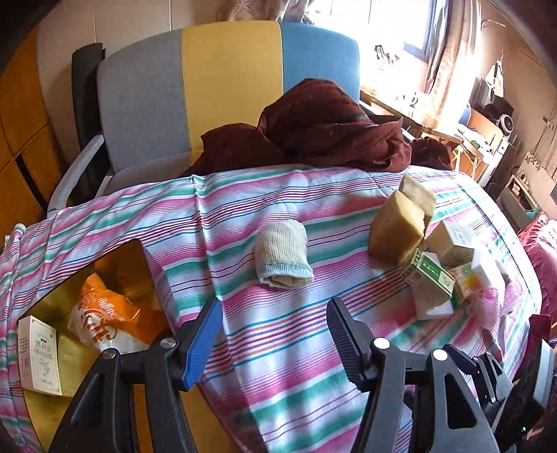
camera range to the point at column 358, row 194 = 342 millimetres
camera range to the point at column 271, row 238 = 218 millimetres
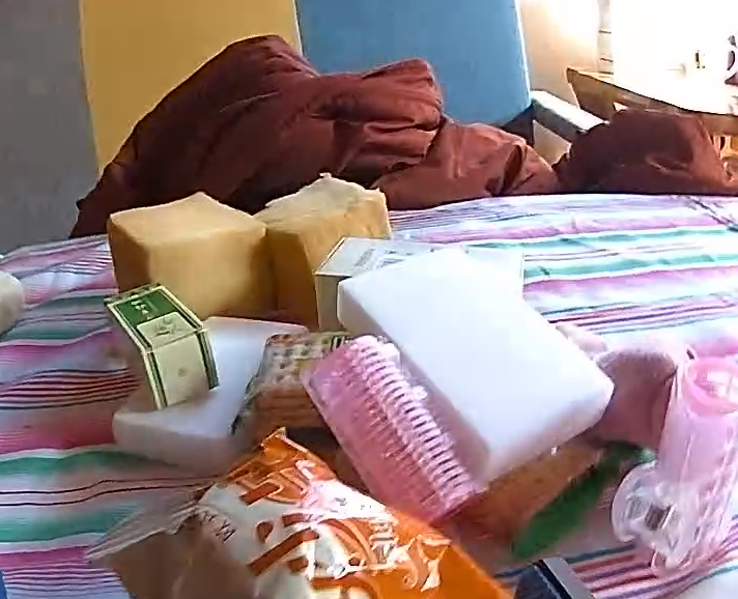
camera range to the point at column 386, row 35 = 1002 millimetres
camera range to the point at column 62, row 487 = 244 millimetres
